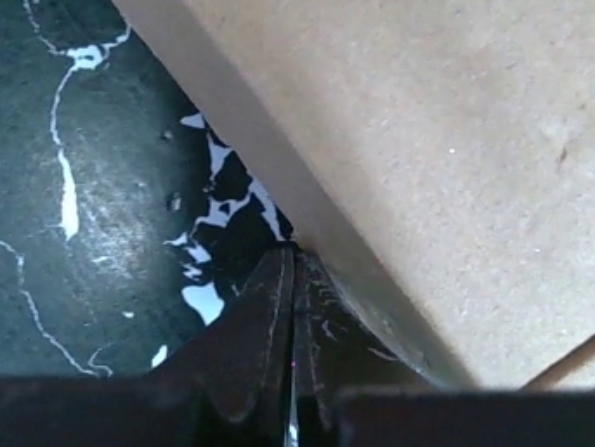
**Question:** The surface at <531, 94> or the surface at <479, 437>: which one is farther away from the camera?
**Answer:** That's the surface at <531, 94>.

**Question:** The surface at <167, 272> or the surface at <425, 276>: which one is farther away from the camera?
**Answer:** That's the surface at <167, 272>.

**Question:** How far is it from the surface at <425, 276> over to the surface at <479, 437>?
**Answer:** ~7.0 cm

